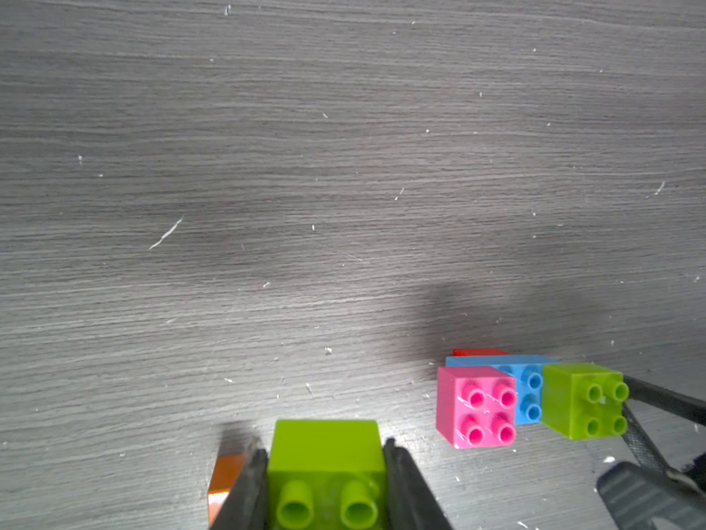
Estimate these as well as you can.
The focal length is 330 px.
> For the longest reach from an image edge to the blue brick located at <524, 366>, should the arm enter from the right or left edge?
left
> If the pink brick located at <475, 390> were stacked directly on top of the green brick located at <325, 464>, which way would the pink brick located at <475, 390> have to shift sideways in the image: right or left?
left
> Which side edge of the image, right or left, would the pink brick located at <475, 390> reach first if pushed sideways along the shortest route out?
right
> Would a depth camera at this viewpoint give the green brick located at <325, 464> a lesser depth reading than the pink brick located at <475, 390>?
yes
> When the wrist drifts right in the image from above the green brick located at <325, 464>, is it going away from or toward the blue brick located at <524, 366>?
toward
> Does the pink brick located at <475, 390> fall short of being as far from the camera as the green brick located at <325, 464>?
no
